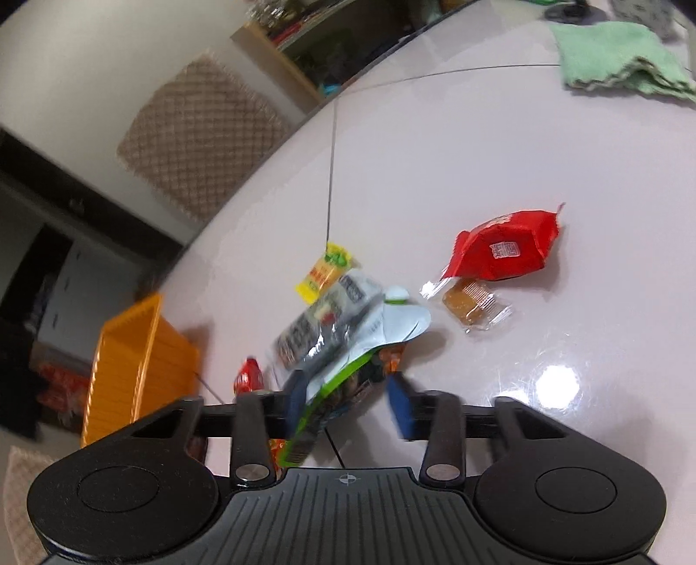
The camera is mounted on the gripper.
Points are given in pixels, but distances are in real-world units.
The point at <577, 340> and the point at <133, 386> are 47.9 cm apart.
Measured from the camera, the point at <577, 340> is 12.8 cm away.
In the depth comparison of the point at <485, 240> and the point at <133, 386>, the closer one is the point at <485, 240>.
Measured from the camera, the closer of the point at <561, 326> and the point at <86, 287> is the point at <561, 326>.
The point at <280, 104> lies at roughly 100.5 cm from the camera.
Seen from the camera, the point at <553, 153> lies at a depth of 16.8 cm.
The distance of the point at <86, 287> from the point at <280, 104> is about 212.1 cm.
